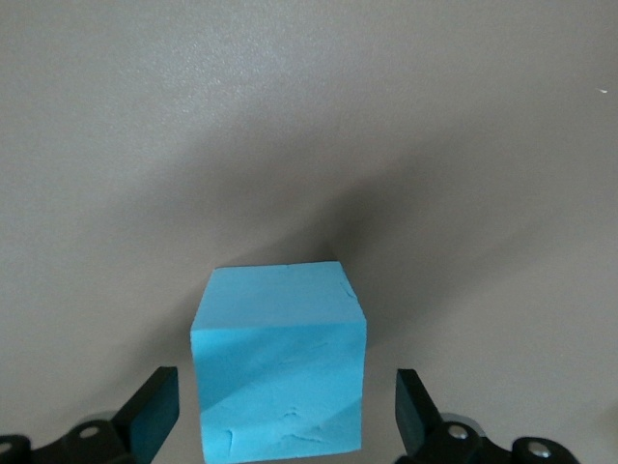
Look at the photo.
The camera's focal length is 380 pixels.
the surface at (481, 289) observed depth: 201 mm
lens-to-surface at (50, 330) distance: 180 mm
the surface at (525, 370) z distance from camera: 220 mm
